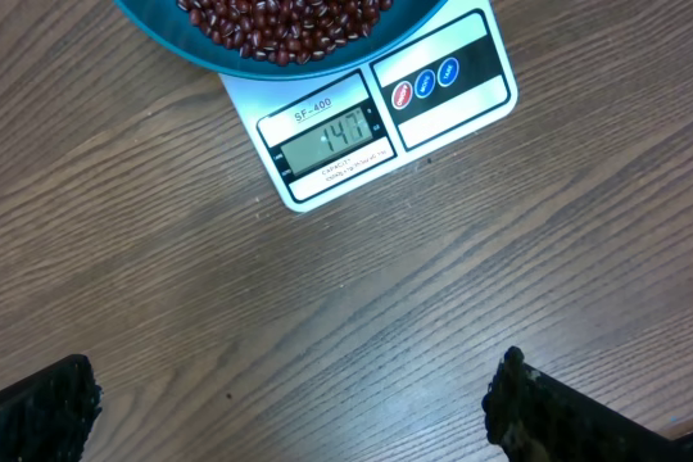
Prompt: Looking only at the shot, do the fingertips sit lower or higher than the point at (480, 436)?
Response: higher

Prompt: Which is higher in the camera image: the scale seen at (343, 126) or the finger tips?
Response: the scale seen at (343, 126)

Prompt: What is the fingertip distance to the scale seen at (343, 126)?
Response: 7.1 in

